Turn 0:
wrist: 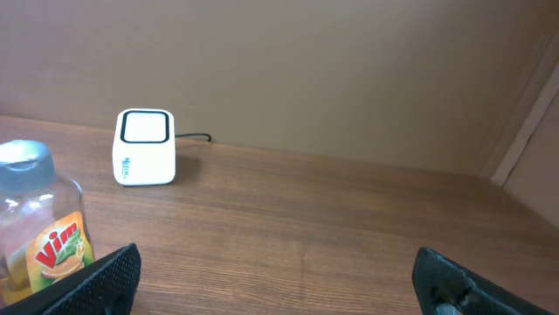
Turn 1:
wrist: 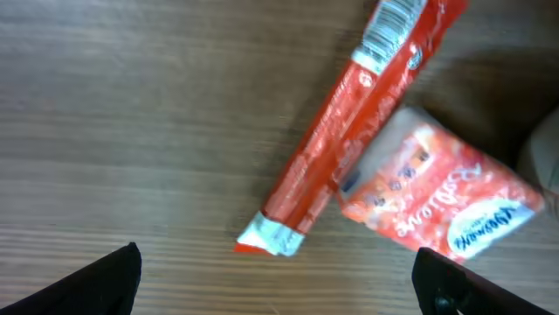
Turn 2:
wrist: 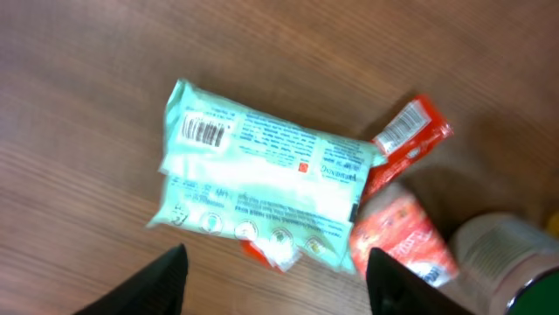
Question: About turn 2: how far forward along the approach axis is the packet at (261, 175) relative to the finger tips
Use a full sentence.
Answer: For the fingertips to be even with the packet at (261, 175), the arm must advance 0.062 metres.

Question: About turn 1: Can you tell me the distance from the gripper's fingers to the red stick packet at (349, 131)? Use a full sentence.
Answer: Measured at the fingertips, my distance to the red stick packet at (349, 131) is 0.062 metres.

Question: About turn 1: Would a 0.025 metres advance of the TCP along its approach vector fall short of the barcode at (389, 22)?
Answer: yes

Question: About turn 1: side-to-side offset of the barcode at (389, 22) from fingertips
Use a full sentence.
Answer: The side offset from the fingertips to the barcode at (389, 22) works out to 0.042 metres to the right.

